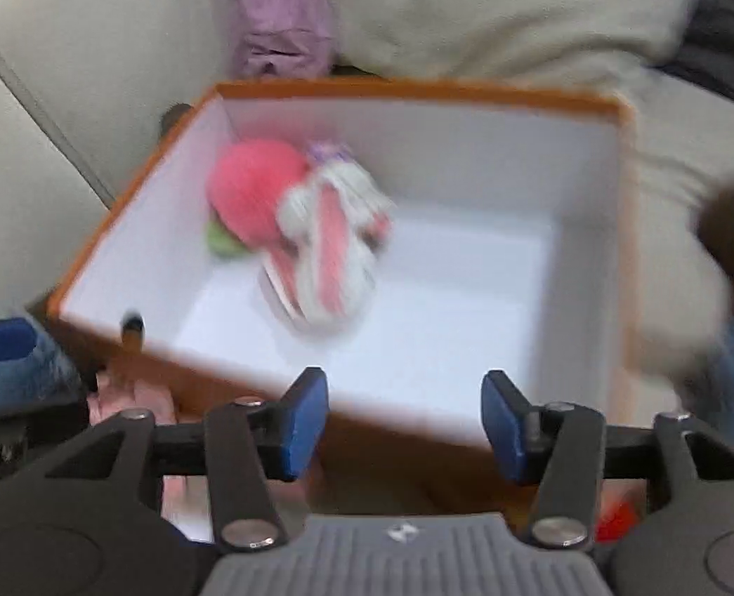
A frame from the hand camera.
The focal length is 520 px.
**What margin of depth does the spot at pixel (220, 78) have over the spot at pixel (689, 36)? Roughly is fine. Don't use digits.**
Eleven centimetres.

**What's the depth of the spot at pixel (694, 272) in this frame? Roughly is fine. Don't use digits.**
Thirty-three centimetres.

**Need to know if the spot at pixel (540, 5) is further from the camera than the spot at pixel (361, 180).**
Yes.

